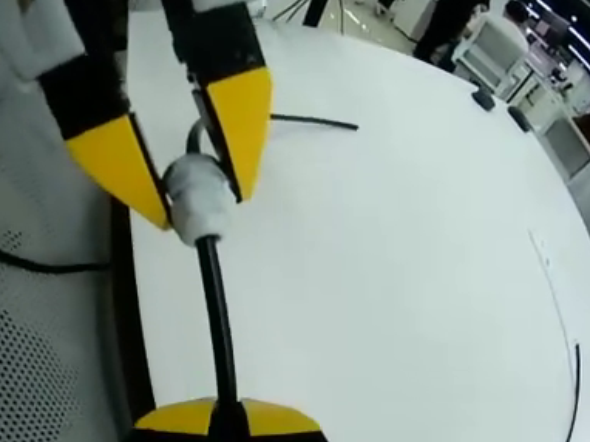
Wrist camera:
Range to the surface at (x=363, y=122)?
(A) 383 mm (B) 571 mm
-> A
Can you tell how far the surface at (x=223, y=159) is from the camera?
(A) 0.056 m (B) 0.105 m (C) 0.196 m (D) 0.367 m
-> B
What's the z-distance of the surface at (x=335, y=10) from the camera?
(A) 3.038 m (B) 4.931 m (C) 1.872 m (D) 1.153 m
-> A
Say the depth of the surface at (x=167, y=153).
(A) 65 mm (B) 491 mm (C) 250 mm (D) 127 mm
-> C
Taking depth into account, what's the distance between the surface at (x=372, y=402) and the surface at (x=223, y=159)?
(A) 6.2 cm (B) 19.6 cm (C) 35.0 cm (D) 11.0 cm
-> B
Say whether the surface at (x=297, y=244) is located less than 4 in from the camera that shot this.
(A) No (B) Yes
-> A
